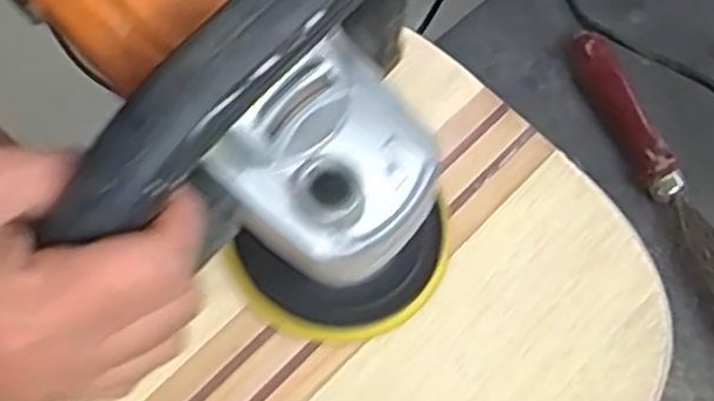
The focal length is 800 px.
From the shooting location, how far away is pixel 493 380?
1.339ft

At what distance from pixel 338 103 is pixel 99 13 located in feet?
0.348

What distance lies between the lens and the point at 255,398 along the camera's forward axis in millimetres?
400

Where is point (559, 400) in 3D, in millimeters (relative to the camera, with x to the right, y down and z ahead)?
(103, 102, 406)

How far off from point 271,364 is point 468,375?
100 mm

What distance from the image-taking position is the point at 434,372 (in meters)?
0.408

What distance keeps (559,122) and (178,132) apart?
1.073ft

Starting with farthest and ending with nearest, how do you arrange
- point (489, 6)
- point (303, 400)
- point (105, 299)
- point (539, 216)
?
point (489, 6) → point (539, 216) → point (303, 400) → point (105, 299)

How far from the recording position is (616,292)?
428mm

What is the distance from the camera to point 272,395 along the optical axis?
40.0 centimetres

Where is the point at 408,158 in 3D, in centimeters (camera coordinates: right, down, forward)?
(2.2, -1.8, 34.6)

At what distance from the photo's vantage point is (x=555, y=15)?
543mm

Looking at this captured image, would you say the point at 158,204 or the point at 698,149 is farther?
the point at 698,149

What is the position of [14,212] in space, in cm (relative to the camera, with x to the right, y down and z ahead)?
(-11.0, 0.4, 25.9)

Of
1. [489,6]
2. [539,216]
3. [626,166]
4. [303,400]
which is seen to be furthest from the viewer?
[489,6]

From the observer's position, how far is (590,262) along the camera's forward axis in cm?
43.5

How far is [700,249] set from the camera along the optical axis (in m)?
0.470

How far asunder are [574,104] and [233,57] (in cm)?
32.1

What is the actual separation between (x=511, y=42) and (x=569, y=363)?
0.742 feet

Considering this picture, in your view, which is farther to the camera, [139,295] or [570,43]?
[570,43]

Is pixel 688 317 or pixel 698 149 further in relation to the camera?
pixel 698 149

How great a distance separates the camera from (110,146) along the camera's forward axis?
24.7 centimetres

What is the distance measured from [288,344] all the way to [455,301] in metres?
0.091
